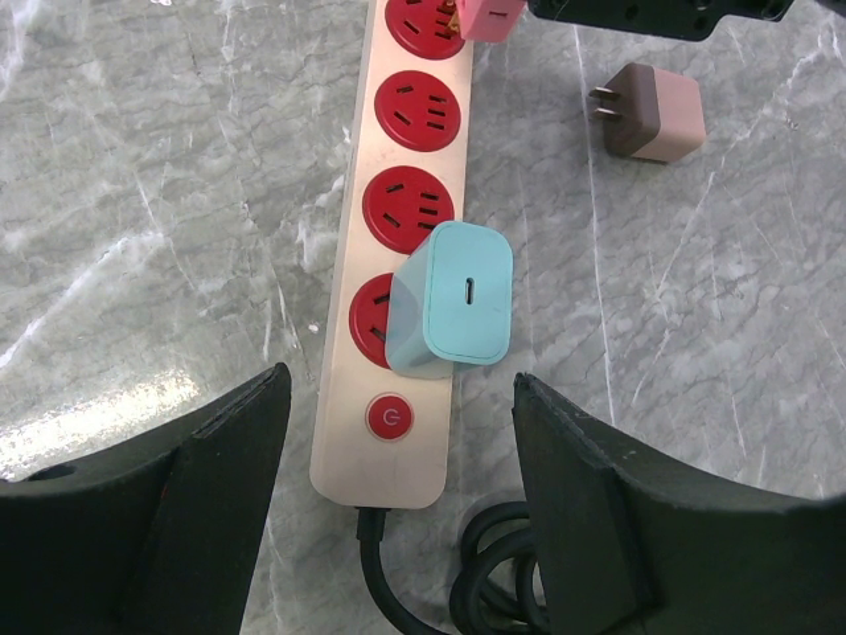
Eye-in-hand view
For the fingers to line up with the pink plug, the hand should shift 2.7 cm right.
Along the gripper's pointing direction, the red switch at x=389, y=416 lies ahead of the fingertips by 0.9 cm.
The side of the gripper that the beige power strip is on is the left.
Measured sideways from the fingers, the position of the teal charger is 1.4 cm right.
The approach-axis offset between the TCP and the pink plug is 11.7 cm.
